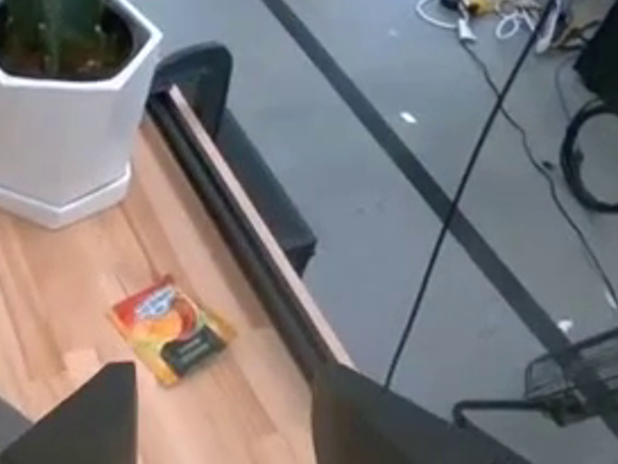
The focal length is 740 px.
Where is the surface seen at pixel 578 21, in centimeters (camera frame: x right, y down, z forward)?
(85.3, -68.2, 263.9)

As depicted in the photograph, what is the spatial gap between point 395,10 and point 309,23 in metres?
0.332

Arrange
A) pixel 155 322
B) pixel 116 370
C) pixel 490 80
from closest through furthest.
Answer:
pixel 116 370 < pixel 155 322 < pixel 490 80

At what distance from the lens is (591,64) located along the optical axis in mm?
2405

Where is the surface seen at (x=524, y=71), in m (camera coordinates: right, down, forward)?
(0.644, -0.493, 2.468)

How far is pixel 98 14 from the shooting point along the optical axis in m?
0.481

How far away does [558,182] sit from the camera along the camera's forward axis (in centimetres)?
213.6

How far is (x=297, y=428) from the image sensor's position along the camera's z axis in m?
0.499

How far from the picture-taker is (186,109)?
66.0 cm

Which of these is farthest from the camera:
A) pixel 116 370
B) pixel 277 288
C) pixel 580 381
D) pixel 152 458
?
pixel 580 381

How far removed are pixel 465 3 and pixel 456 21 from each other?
107 mm

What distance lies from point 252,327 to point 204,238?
0.088 meters

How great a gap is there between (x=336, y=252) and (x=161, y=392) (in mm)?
1277

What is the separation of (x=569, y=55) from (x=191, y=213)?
2.242 metres

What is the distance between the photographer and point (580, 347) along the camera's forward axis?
1439 millimetres

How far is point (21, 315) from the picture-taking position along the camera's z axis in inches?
19.44

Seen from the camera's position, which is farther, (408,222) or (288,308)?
(408,222)

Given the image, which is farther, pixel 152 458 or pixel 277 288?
pixel 277 288

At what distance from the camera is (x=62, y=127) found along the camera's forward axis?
18.86 inches

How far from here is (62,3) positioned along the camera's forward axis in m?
0.455

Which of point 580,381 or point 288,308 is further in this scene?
point 580,381

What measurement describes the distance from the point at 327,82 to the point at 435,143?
1.152 ft

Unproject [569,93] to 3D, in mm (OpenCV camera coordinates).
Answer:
(764, -412, 2431)
